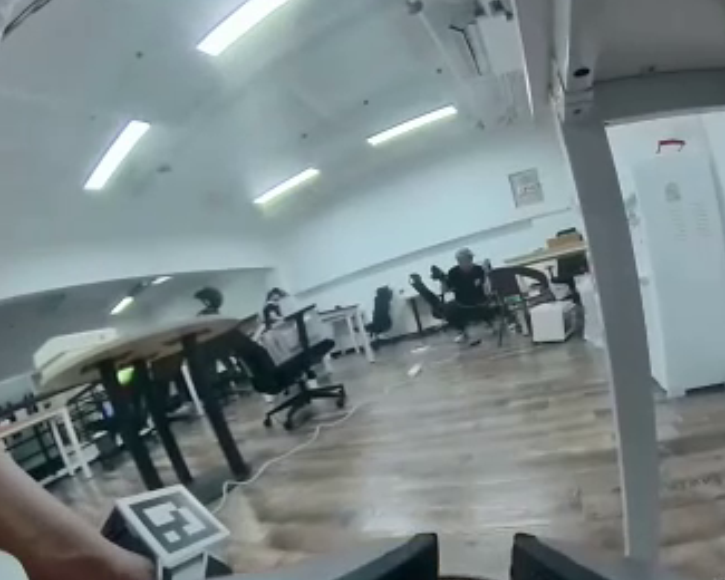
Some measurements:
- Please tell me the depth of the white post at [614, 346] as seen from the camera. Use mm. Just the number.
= 301
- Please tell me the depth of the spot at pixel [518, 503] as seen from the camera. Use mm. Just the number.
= 641
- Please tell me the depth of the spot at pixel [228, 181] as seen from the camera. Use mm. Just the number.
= 5874
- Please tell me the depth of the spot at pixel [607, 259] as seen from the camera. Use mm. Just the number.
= 304
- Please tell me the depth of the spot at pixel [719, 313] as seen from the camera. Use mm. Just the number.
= 705
